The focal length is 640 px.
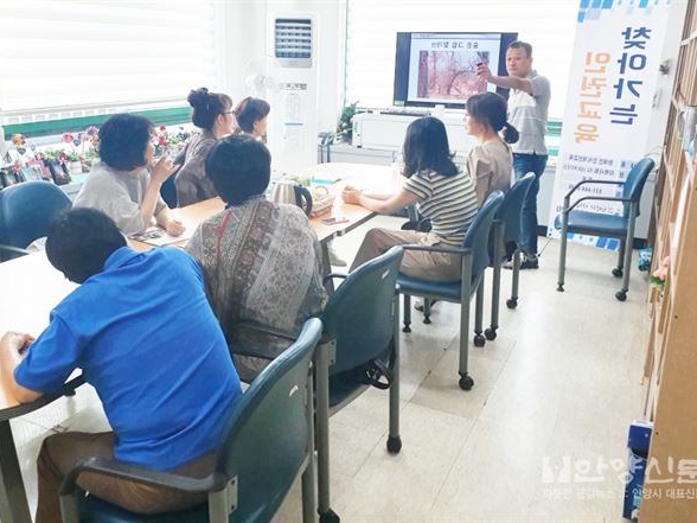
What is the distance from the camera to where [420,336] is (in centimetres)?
331

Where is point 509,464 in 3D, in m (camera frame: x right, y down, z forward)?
(0.57, 0.72, 2.29)

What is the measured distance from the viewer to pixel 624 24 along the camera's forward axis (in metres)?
4.18

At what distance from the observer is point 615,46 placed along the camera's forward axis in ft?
13.8

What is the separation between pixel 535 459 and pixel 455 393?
511mm

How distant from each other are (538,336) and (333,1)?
3.62 meters

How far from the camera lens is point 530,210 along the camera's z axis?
4.41 metres

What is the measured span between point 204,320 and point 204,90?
2.26m

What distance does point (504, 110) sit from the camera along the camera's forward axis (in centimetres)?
319

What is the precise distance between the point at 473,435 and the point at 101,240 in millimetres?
1659

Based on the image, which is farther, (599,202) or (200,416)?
(599,202)

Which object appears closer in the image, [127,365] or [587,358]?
[127,365]

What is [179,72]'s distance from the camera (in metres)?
5.08

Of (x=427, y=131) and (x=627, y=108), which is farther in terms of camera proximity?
(x=627, y=108)

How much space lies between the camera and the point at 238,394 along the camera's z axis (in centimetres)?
143

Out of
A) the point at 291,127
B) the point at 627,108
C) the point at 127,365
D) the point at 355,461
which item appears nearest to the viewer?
the point at 127,365

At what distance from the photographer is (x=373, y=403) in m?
2.67

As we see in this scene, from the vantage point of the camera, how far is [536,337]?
10.9 ft

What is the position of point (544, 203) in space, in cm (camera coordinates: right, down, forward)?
(153, -45, 504)

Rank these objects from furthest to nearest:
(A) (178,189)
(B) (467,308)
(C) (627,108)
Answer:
(C) (627,108), (A) (178,189), (B) (467,308)

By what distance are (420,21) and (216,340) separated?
4.66 m

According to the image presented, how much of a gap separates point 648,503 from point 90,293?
1698 millimetres

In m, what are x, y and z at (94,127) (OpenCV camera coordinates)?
(-1.72, -0.91, 4.24)
